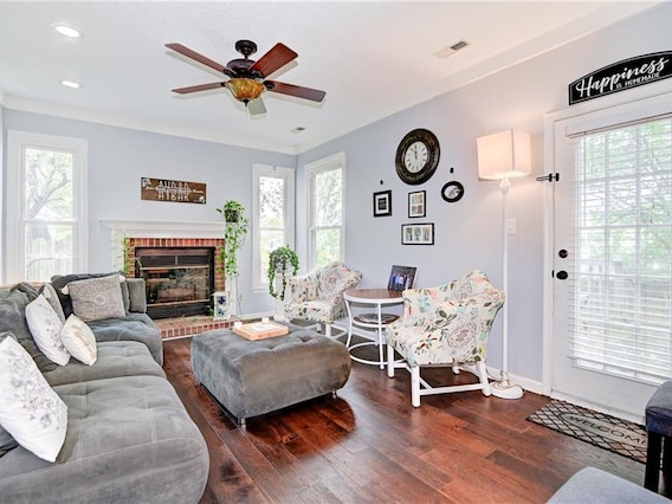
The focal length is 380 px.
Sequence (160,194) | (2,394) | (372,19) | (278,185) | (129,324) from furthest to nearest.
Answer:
(278,185), (160,194), (129,324), (372,19), (2,394)

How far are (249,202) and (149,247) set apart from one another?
1581 millimetres

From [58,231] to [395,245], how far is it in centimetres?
401

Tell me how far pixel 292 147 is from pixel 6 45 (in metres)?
3.71

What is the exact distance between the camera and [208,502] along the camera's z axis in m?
1.76

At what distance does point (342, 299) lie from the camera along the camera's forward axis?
4.41 metres

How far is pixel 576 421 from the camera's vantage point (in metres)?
2.54

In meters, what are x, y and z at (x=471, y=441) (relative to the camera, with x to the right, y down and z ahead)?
(0.83, 1.16, 2.31)

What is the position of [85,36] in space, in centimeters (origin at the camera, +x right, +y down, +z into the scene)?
(-195, -168, 292)

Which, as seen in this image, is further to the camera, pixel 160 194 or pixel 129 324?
pixel 160 194

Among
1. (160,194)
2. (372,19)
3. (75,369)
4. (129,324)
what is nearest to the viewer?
(75,369)

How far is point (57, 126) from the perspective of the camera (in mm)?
4440

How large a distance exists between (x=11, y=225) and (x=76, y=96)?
160cm

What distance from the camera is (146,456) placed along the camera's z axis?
1.45 meters

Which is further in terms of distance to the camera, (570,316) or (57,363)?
(570,316)

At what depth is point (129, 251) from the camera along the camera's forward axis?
15.8 ft

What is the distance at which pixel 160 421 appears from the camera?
5.28 feet

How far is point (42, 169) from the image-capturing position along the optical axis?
438cm

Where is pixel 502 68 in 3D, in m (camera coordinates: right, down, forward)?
(1.43, -1.59, 3.24)

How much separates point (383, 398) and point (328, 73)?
2.95m

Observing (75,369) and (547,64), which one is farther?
(547,64)

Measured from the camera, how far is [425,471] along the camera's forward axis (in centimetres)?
201

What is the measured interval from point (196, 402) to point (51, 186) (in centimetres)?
338
